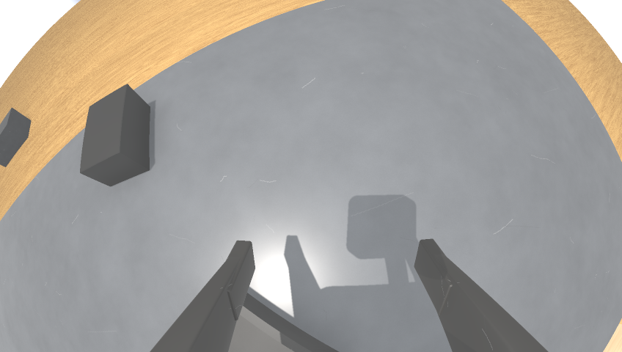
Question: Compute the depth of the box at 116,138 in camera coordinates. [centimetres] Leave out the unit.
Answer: 17.5

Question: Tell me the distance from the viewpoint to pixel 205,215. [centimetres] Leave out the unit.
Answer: 20.0

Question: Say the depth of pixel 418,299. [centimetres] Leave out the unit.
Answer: 16.9

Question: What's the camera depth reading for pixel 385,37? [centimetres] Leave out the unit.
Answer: 25.3

